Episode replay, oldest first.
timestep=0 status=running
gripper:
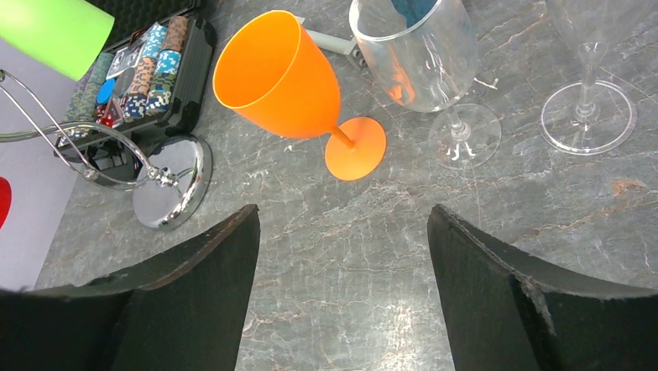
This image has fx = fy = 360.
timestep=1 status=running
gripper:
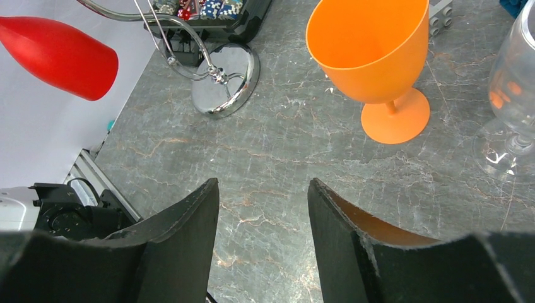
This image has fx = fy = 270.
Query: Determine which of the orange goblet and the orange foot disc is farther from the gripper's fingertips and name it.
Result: orange foot disc
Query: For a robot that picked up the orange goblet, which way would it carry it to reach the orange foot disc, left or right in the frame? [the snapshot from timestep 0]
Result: right
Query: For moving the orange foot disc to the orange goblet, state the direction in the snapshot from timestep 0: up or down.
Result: up
